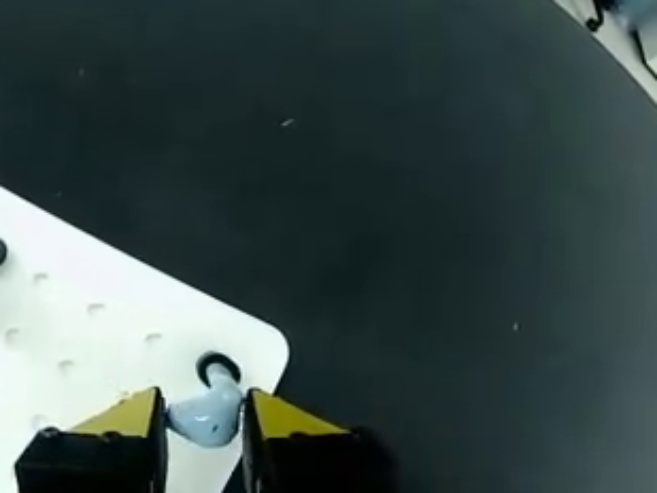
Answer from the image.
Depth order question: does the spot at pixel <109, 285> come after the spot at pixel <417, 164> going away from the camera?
nope
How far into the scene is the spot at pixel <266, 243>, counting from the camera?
The depth is 15.1 centimeters.
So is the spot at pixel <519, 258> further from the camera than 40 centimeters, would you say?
nope
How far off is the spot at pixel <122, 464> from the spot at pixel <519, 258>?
17.9 centimeters
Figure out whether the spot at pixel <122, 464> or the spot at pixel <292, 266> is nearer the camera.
Looks like the spot at pixel <122, 464>.
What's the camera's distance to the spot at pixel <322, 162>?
I'd say 16.5 centimeters.
